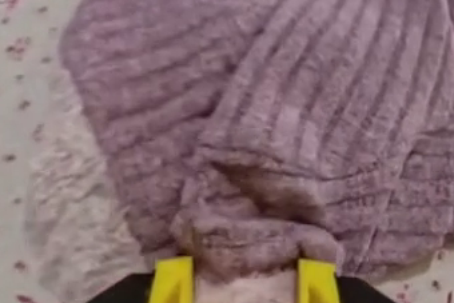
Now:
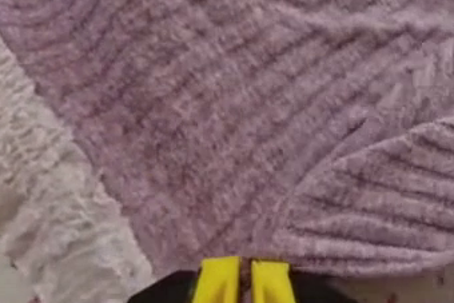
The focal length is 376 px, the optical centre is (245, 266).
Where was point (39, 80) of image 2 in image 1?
moved
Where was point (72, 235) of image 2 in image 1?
moved
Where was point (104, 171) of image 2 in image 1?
moved
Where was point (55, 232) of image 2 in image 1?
moved
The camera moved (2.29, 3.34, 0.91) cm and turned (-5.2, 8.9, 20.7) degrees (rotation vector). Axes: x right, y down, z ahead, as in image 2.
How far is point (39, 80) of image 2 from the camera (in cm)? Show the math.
Same point in image 1: it moved, so can't triangulate
Estimated depth: about 17.4 cm
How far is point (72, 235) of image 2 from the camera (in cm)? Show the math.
Same point in image 1: it moved, so can't triangulate
Estimated depth: about 17.3 cm
